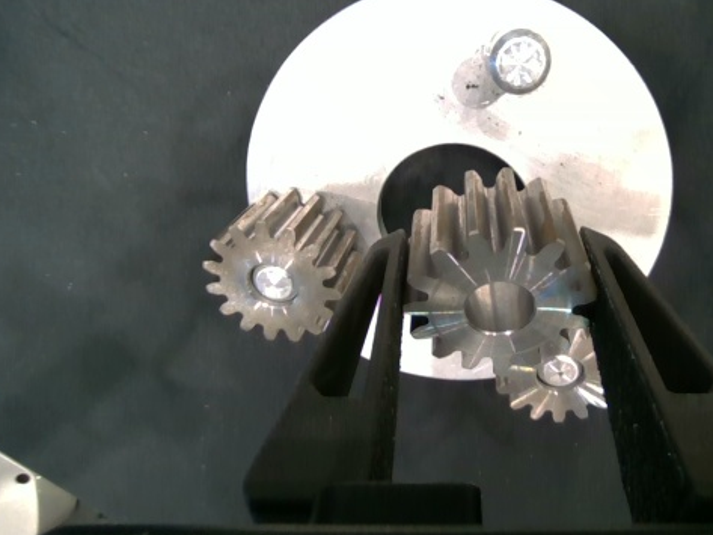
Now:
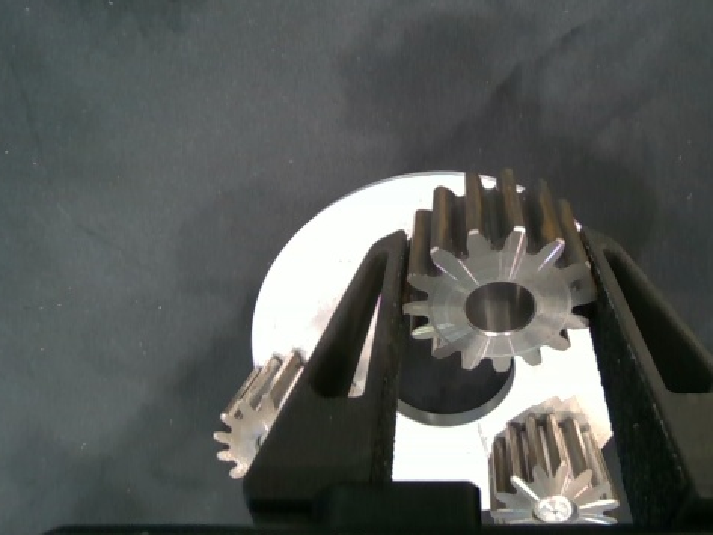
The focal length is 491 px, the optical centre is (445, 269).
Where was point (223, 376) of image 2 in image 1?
[216, 216]
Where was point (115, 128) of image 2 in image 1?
out of view
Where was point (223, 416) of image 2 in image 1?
[214, 243]
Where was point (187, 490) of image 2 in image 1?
[178, 340]
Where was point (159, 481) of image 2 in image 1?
[149, 329]
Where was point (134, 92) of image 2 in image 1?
out of view
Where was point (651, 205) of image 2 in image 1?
[701, 39]
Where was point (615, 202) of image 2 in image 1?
[661, 33]
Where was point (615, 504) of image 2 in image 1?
hidden
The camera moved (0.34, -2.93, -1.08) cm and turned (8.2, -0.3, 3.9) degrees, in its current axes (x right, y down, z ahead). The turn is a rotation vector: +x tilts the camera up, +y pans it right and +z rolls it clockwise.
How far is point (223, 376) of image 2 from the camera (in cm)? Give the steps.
In image 1: (216, 216)
Lens distortion: small
With the camera's turn undone = (216, 216) rotated by (-8.2, 0.3, -3.9) degrees = (219, 302)
Parallax in y = 302 - 376 = -74 px
Pixels from centre = 302 - 269 = 33 px
Depth = (focal length · move down - pixels from centre · move ahead) / parallax = (491 · (-2.93) - 33 · (-1.08)) / (-74) = (-1438.63 - (-35.64)) / (-74) = -1402.99 / (-74) = 19.0 cm
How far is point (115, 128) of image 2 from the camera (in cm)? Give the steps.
In image 1: out of view, so can't triangulate
Depth ≈ 15.4 cm
